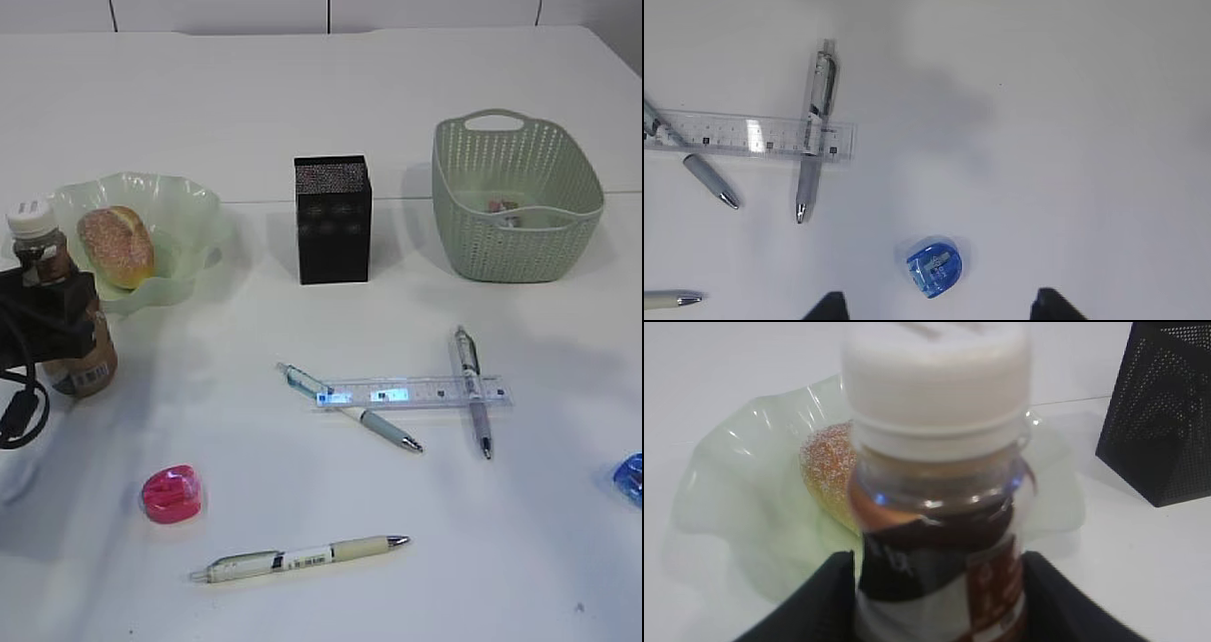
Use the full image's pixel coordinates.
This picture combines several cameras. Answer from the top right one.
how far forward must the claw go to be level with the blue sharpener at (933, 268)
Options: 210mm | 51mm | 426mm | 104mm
210mm
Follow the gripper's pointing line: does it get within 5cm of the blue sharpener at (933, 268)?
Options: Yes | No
No
